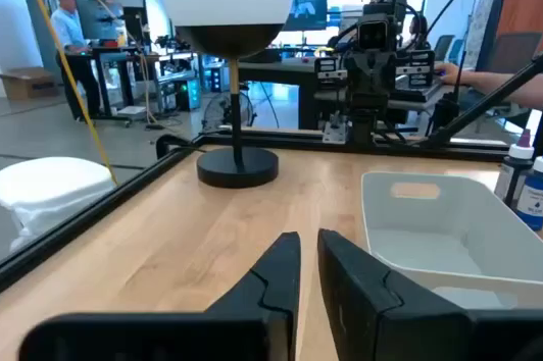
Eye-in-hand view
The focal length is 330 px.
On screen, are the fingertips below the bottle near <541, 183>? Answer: Yes.
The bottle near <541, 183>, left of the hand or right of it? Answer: Looks like right.
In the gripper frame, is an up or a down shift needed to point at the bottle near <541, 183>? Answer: It's down.
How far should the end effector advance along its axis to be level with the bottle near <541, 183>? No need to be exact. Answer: 29 cm ahead.
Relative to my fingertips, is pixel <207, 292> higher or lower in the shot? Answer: Pixel <207, 292> is lower in the shot.
